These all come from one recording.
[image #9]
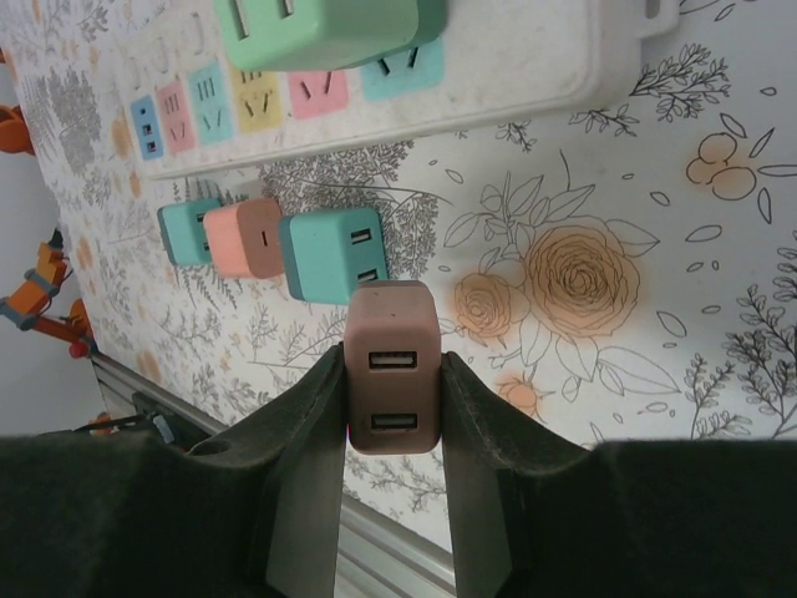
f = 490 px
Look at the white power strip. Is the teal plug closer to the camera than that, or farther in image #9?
Farther.
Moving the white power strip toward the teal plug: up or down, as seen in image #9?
Down.
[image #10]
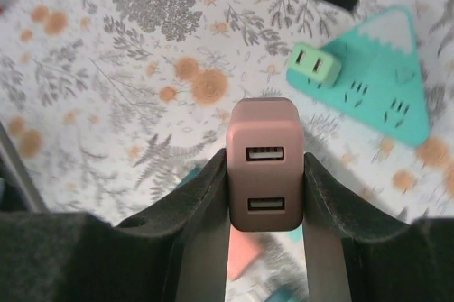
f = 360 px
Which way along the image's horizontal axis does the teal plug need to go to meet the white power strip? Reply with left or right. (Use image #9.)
Right.
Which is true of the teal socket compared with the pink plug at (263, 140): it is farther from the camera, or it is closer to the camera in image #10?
Farther.
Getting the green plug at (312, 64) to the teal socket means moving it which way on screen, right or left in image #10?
Right.
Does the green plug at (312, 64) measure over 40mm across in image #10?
No.
